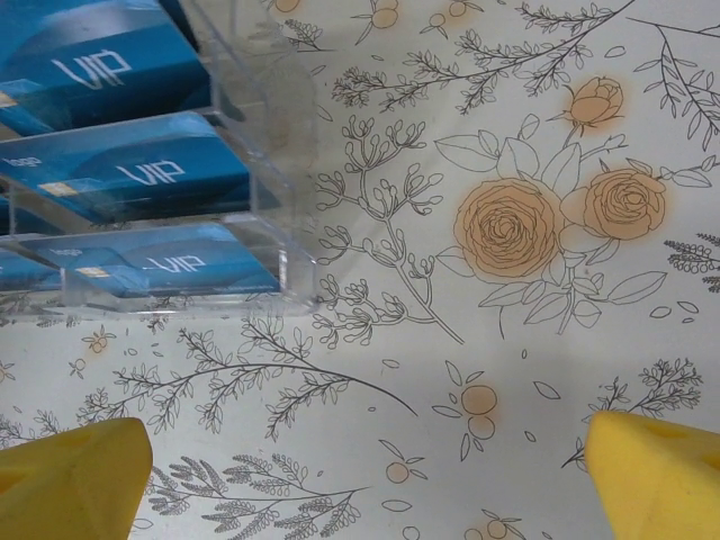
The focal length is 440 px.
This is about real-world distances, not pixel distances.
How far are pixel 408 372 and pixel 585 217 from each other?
3.45 inches

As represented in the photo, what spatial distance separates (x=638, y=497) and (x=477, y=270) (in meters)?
0.098

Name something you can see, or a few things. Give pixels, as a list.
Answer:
- clear rack (287,281)

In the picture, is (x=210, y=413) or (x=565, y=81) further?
(x=210, y=413)

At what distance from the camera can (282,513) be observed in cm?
17.8

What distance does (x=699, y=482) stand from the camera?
0.065 m

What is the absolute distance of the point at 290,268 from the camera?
18.7cm

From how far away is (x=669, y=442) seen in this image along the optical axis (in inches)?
2.93

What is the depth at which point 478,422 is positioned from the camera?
162mm

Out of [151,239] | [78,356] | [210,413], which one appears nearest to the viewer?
[151,239]

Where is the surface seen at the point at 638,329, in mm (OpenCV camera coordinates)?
(96, 21, 152)

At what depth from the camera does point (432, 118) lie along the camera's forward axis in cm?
17.8

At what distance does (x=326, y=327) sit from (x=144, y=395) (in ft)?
0.307

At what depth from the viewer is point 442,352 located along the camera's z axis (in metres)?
0.168

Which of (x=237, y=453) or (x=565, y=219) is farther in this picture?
(x=237, y=453)

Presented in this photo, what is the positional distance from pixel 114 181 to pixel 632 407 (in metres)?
0.198

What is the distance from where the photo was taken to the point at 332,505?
17.3cm

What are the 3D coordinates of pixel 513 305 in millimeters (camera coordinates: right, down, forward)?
(56, 13, 163)
